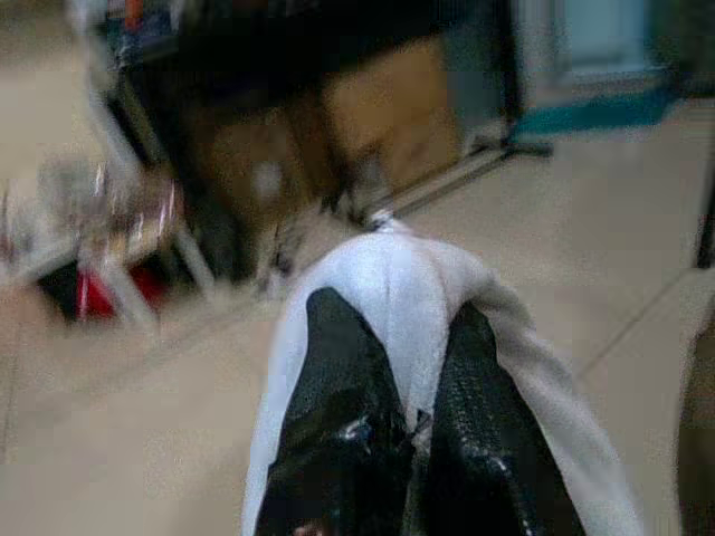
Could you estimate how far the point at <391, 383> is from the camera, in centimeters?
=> 6 centimeters or so.
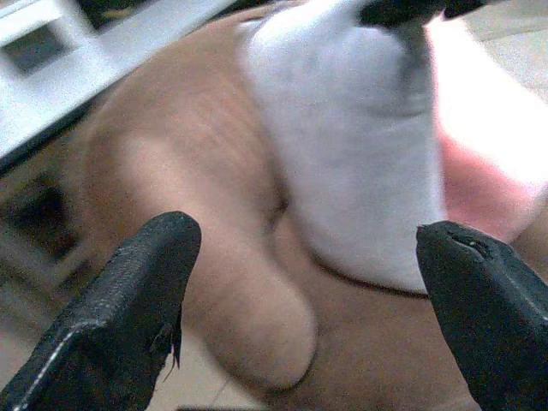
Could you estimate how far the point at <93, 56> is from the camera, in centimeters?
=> 82 centimeters or so.
